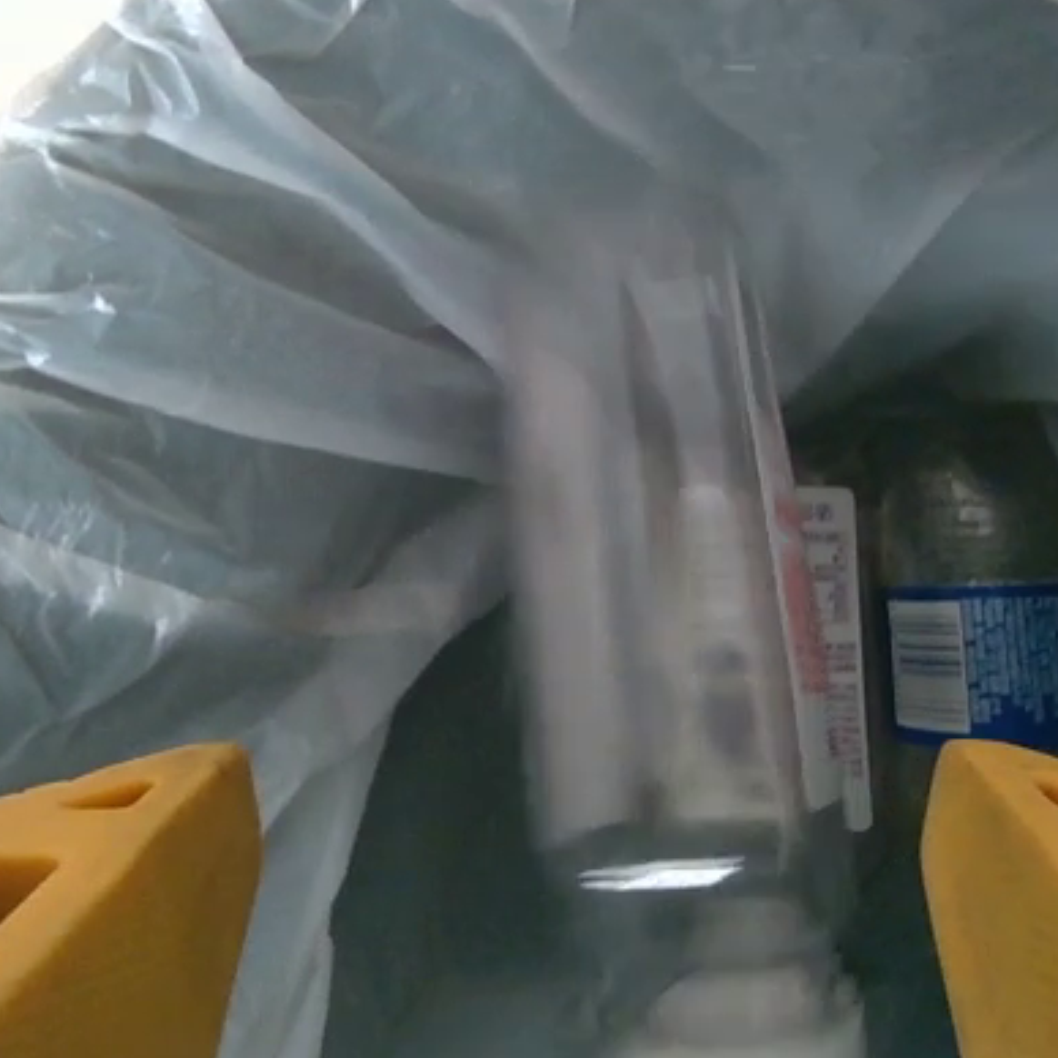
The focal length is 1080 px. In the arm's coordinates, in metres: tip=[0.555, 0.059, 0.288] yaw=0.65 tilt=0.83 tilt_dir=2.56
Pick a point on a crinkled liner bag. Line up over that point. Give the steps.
Crinkled liner bag: at (132, 443)
Where the gripper would land: (869, 756)
Offset right in the image ≈ -0.096 m
Offset up in the image ≈ 0.050 m
Image right, in the arm's axes = (cos(yaw), sin(yaw)) = (cos(0.65), sin(0.65)) = (0.796, 0.605)
Image up, in the arm's axes = (-sin(yaw), cos(yaw)) = (-0.605, 0.796)
Move = offset right × image right + offset up × image up = -0.096 × (0.796, 0.605) + 0.050 × (-0.605, 0.796) = (-0.107, -0.018) m
New position = tip + move = (0.555, 0.059) + (-0.107, -0.018) = (0.448, 0.041) m
Distance to move = √((-0.107)² + (-0.018)²) = 0.109 m
Lined up before the move (within 0.02 m)? 0.109 ≥ 0.02, so no
